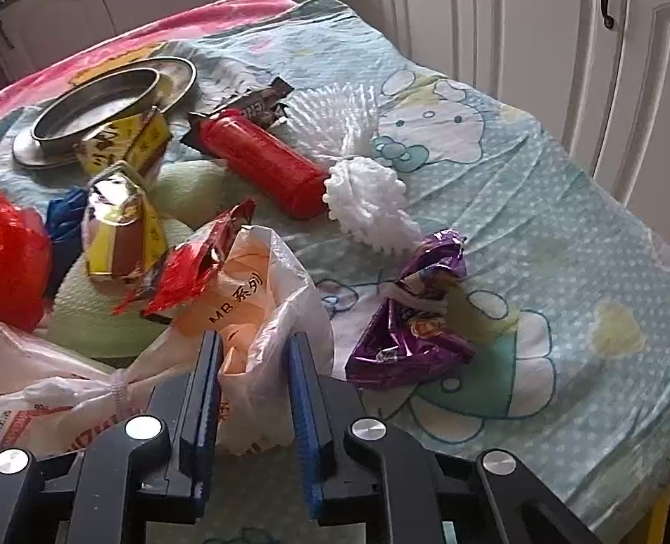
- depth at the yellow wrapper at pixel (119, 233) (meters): 0.157
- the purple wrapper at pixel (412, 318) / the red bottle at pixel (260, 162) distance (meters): 0.126
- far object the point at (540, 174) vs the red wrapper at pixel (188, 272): point at (540, 174)
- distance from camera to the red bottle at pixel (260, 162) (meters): 0.237
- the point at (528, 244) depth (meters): 0.213
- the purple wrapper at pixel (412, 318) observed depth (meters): 0.176
